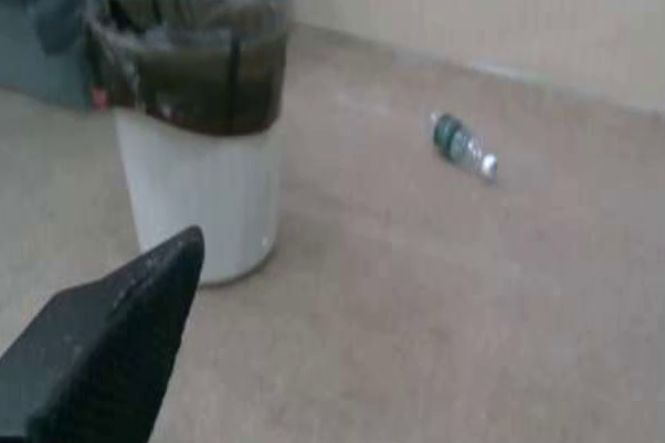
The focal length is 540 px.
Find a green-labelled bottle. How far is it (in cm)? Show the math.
Position in the image: (462, 143)
Endpoints: (431, 118), (494, 181)
Span in the image = sqrt((494 - 431)^2 + (181 - 118)^2) = 89 px
Real span: about 16.6 cm
Depth = focal length * real span / span in the image = 540 * 16.6 / 89 = 100.7 cm
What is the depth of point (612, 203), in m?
0.96
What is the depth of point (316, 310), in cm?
67.5
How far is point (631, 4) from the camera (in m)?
1.40
